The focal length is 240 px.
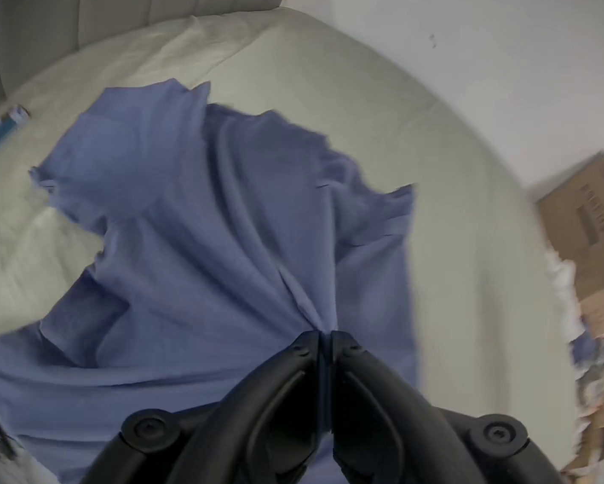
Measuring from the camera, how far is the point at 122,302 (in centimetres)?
14.0

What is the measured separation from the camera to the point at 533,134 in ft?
2.07

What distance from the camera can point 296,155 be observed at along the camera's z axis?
0.817 feet

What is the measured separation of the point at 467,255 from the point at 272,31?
0.65 m

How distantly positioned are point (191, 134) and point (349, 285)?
20.4 centimetres

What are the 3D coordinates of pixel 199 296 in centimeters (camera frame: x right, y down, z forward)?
(-7.2, 3.8, 15.8)

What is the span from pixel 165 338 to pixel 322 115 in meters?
0.33

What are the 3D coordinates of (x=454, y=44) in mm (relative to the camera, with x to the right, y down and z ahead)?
(539, -729, 561)

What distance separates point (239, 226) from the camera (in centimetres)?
18.5

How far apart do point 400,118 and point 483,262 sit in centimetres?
33.6

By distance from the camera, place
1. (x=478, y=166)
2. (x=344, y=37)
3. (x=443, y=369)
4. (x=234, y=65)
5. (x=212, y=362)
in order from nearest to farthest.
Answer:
1. (x=212, y=362)
2. (x=443, y=369)
3. (x=234, y=65)
4. (x=478, y=166)
5. (x=344, y=37)

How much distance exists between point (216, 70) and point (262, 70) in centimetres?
7.9

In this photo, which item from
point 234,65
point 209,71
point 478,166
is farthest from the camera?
point 478,166

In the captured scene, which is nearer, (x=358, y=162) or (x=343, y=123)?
(x=358, y=162)

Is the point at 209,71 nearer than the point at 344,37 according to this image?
Yes

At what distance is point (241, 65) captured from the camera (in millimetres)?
311

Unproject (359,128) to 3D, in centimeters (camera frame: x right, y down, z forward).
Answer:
(8.7, -17.8, 34.6)

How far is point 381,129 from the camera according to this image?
377mm

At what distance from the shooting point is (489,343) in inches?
10.40

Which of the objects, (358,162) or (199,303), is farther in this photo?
(358,162)

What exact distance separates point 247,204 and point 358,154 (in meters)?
0.19

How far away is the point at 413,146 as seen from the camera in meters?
0.40

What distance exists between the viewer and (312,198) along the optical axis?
222 millimetres
